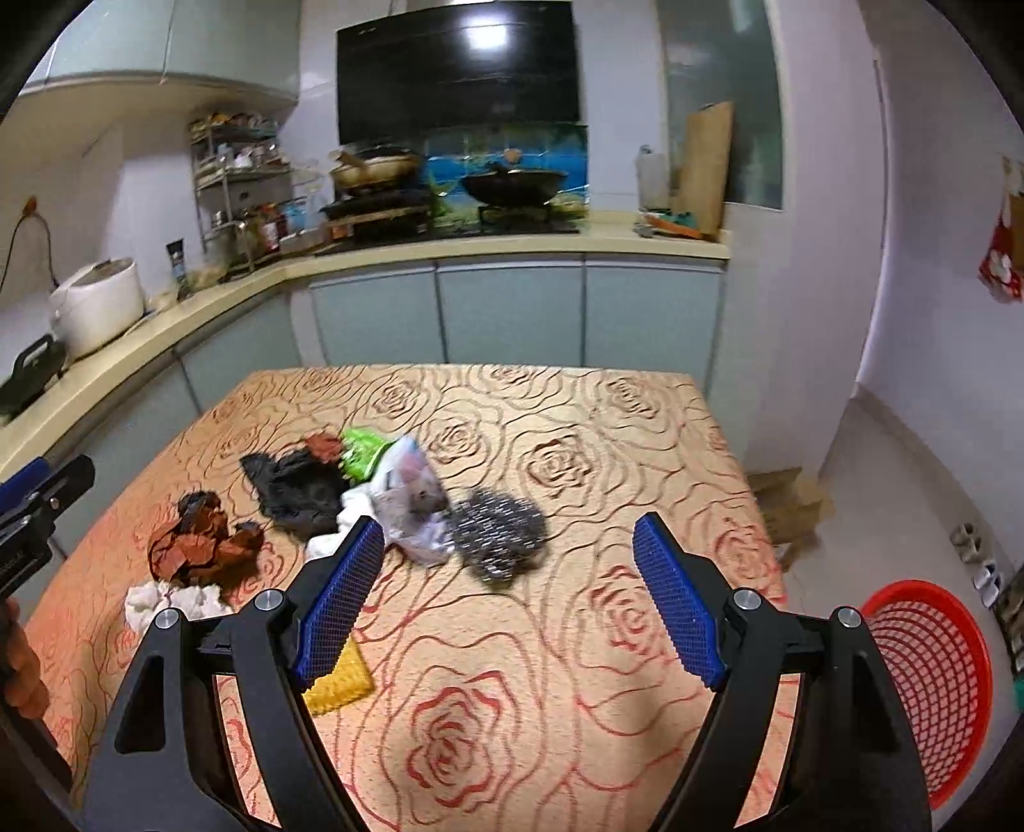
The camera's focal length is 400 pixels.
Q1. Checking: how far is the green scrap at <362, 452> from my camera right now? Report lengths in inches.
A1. 12.6 in, roughly.

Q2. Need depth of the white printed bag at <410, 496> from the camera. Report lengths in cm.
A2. Approximately 22.2 cm.

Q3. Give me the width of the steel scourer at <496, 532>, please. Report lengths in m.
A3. roughly 0.057 m

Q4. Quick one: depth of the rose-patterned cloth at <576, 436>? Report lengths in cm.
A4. That's 35.7 cm.

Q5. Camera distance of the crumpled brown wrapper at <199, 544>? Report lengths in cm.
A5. I'd estimate 19.0 cm.

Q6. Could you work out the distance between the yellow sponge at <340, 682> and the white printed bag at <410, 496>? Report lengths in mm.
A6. Roughly 118 mm.

